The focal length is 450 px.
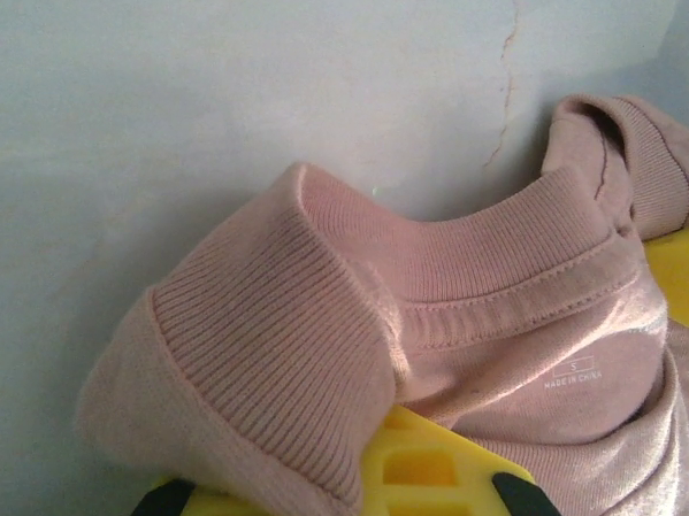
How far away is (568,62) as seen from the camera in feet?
0.495

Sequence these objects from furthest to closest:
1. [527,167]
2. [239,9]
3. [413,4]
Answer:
[527,167]
[413,4]
[239,9]

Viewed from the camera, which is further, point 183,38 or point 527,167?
point 527,167

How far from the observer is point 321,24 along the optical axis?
0.299ft

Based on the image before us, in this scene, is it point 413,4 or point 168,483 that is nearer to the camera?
point 168,483

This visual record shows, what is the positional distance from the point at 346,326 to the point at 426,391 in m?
0.034

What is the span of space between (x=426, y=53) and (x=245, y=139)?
0.055 meters

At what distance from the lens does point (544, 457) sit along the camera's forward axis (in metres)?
0.102

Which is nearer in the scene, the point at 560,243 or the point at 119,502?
the point at 119,502

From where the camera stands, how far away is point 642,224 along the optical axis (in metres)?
0.147

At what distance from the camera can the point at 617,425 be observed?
11.3cm

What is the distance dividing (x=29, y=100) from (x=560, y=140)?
0.132m

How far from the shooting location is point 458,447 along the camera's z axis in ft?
0.235

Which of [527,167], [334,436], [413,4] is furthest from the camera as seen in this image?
[527,167]

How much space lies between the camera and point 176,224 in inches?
2.93

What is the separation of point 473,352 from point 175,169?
6.4cm

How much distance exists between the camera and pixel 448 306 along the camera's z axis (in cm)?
8.6

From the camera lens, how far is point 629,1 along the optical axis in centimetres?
17.8

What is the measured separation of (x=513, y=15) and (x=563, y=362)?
0.099 m

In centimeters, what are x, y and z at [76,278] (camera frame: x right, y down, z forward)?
(-4.0, 0.3, 6.6)

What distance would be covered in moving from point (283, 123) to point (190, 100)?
0.018 metres

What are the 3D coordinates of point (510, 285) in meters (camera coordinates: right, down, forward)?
(0.032, 0.005, 0.089)

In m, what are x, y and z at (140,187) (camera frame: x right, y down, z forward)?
(-0.032, -0.011, 0.071)
